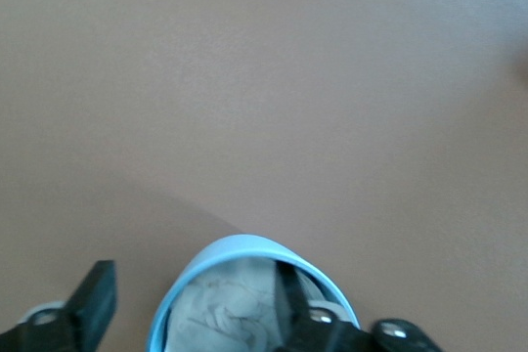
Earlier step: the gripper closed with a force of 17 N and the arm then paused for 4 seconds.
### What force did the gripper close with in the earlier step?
17 N

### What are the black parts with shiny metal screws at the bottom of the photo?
The gripper's fingers

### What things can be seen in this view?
Light blue cup-like container, black gripper fingers, plain surface

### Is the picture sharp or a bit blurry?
A bit blurry

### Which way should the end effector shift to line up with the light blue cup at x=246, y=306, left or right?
right

